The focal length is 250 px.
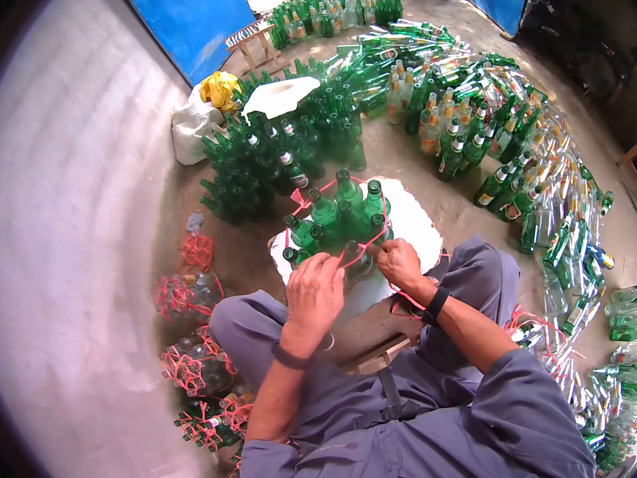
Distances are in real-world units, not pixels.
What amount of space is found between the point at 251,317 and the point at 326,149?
75.6 cm

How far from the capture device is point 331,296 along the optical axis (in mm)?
361

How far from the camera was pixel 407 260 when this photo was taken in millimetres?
419

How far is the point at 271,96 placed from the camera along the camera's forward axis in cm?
80.8

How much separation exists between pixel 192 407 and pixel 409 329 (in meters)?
0.945

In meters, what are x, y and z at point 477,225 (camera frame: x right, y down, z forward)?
(0.609, -0.053, 0.803)

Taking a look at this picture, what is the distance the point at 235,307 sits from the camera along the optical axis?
44.0cm

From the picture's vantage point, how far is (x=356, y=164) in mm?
949

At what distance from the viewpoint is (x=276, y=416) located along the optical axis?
297mm

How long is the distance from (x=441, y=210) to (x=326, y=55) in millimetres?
1250

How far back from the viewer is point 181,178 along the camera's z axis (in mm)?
1189

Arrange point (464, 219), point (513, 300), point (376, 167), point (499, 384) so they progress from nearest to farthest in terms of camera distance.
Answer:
point (499, 384) < point (513, 300) < point (464, 219) < point (376, 167)

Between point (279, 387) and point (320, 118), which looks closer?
point (279, 387)

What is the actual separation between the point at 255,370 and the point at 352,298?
0.329 metres

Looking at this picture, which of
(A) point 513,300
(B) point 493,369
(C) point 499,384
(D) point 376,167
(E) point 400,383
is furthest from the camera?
(D) point 376,167

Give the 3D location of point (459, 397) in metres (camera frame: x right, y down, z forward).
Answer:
(0.248, 0.292, 0.324)

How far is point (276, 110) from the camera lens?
818 mm

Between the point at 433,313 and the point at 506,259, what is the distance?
16.2 centimetres

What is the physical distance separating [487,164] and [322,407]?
1072 millimetres

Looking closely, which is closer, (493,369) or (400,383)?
(493,369)

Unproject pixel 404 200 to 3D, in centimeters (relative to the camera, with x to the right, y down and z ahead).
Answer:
(24.9, -11.3, 67.9)

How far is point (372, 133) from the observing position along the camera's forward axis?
101.9 cm

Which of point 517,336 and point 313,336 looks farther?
point 517,336
